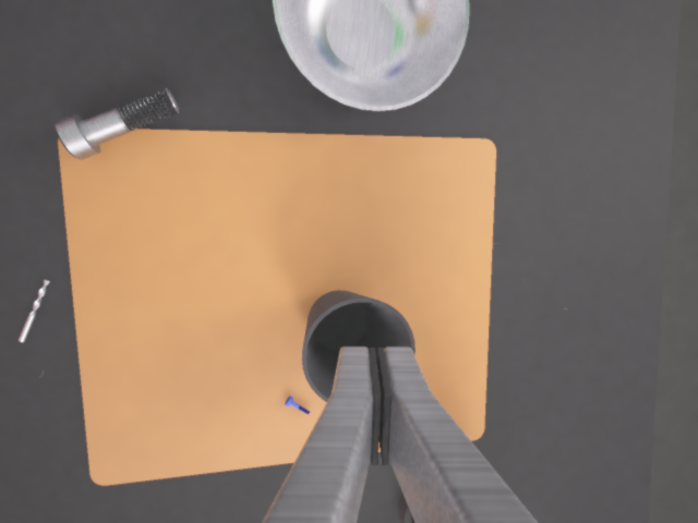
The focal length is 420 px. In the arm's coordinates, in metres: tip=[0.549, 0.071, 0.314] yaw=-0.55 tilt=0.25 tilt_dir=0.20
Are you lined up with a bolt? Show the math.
Bolt: pixel (295, 404)
Spot straight below the gripper: (305, 267)
Offset right in the image ≈ -0.012 m
Offset up in the image ≈ -0.128 m
Image right, in the arm's axes = (cos(yaw), sin(yaw)) = (cos(-0.55), sin(-0.55)) = (0.853, -0.523)
Image up, in the arm's axes = (-sin(yaw), cos(yaw)) = (0.523, 0.853)
Move = offset right × image right + offset up × image up = -0.012 × (0.853, -0.523) + (-0.128) × (0.523, 0.853) = (-0.077, -0.103) m
New position = tip + move = (0.549, 0.071) + (-0.077, -0.103) = (0.472, -0.032) m
Distance to move = √((-0.077)² + (-0.103)²) = 0.129 m
Lined up (within 0.02 m)? 0.129 ≥ 0.02, so no
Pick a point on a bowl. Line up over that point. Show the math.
Bowl: pixel (374, 47)
Spot straight below the gripper: (305, 267)
Offset right in the image ≈ 0.063 m
Offset up in the image ≈ 0.194 m
Image right, in the arm's axes = (cos(yaw), sin(yaw)) = (cos(-0.55), sin(-0.55)) = (0.853, -0.523)
Image up, in the arm's axes = (-sin(yaw), cos(yaw)) = (0.523, 0.853)
Move = offset right × image right + offset up × image up = 0.063 × (0.853, -0.523) + 0.194 × (0.523, 0.853) = (0.155, 0.133) m
New position = tip + move = (0.549, 0.071) + (0.155, 0.133) = (0.704, 0.204) m
Distance to move = √(0.155² + 0.133²) = 0.204 m
Lined up already (within 0.02 m)? 0.204 ≥ 0.02, so no
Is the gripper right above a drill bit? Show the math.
Drill bit: pixel (33, 313)
Spot straight below the gripper: (305, 267)
Offset right in the image ≈ -0.223 m
Offset up in the image ≈ -0.031 m
Image right, in the arm's axes = (cos(yaw), sin(yaw)) = (cos(-0.55), sin(-0.55)) = (0.853, -0.523)
Image up, in the arm's axes = (-sin(yaw), cos(yaw)) = (0.523, 0.853)
Move = offset right × image right + offset up × image up = -0.223 × (0.853, -0.523) + (-0.031) × (0.523, 0.853) = (-0.206, 0.090) m
New position = tip + move = (0.549, 0.071) + (-0.206, 0.090) = (0.343, 0.161) m
Distance to move = √((-0.206)² + 0.090²) = 0.225 m
Lined up (within 0.02 m)? 0.225 ≥ 0.02, so no
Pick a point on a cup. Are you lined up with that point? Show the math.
Cup: pixel (348, 332)
Spot straight below the gripper: (305, 267)
Offset right in the image ≈ 0.040 m
Offset up in the image ≈ -0.063 m
Image right, in the arm's axes = (cos(yaw), sin(yaw)) = (cos(-0.55), sin(-0.55)) = (0.853, -0.523)
Image up, in the arm's axes = (-sin(yaw), cos(yaw)) = (0.523, 0.853)
Move = offset right × image right + offset up × image up = 0.040 × (0.853, -0.523) + (-0.063) × (0.523, 0.853) = (0.001, -0.075) m
New position = tip + move = (0.549, 0.071) + (0.001, -0.075) = (0.550, -0.004) m
Distance to move = √(0.001² + (-0.075)²) = 0.075 m
Lined up (within 0.02 m)? 0.075 ≥ 0.02, so no
